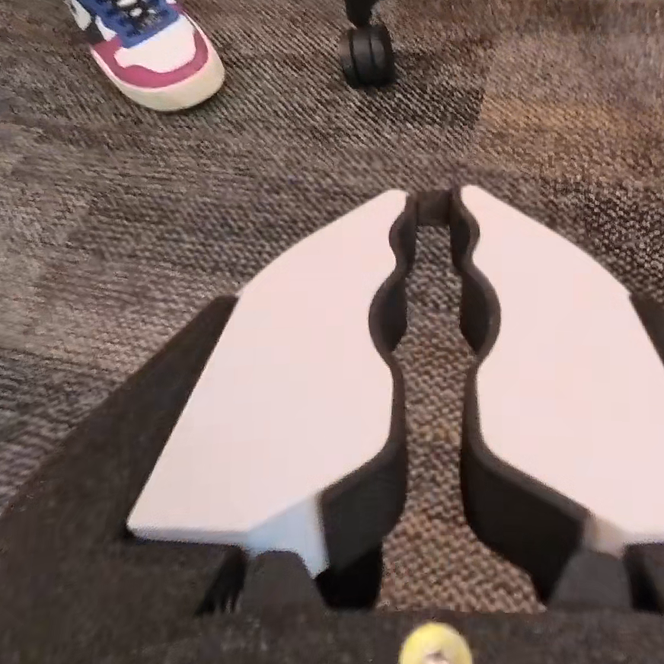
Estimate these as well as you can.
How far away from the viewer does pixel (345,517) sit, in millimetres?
Roughly 74 millimetres
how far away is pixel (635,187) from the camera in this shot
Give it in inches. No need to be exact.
Roughly 19 inches
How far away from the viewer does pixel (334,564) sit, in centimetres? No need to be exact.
Roughly 8 centimetres
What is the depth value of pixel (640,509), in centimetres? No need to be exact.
Roughly 6 centimetres
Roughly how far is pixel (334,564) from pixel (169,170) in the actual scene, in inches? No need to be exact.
Roughly 25 inches
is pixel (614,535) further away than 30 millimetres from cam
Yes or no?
Yes
